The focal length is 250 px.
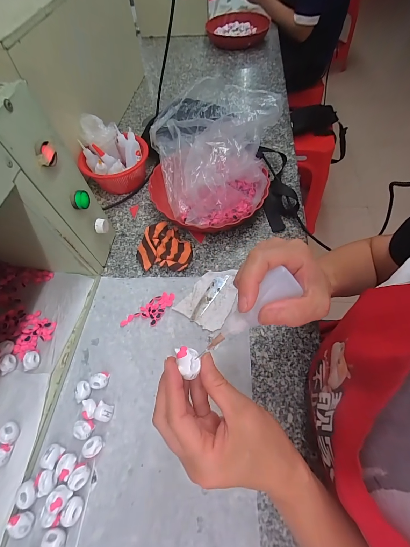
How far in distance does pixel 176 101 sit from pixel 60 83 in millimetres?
1094

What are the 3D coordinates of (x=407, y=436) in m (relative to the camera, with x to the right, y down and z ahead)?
(0.139, 0.112, 0.176)

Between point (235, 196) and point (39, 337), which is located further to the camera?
point (235, 196)

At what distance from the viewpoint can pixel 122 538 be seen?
30.3 centimetres

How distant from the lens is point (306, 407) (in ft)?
1.18

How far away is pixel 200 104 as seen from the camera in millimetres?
551

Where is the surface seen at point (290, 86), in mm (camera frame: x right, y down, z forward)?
(411, -900, 1163)

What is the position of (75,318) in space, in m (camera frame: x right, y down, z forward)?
(-0.218, 0.074, 0.418)

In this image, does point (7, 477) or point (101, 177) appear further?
point (101, 177)

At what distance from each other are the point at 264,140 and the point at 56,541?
0.81 metres

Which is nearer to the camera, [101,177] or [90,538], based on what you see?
[90,538]

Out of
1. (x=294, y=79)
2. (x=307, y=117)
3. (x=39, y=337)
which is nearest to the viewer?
(x=39, y=337)

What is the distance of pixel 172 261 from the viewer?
1.531 ft

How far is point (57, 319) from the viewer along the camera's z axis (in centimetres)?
41.3

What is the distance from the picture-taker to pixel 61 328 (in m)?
0.41

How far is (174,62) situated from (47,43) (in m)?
0.54

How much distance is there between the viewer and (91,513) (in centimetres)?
31.6

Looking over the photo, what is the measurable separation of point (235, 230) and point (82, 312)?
325mm

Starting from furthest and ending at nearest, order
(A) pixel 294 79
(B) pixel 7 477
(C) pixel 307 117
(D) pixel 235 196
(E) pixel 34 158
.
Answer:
1. (A) pixel 294 79
2. (C) pixel 307 117
3. (D) pixel 235 196
4. (B) pixel 7 477
5. (E) pixel 34 158

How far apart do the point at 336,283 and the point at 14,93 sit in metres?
0.40

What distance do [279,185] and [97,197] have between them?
41.7 cm

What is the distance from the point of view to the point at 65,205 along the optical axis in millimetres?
356

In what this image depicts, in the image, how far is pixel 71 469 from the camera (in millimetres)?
323
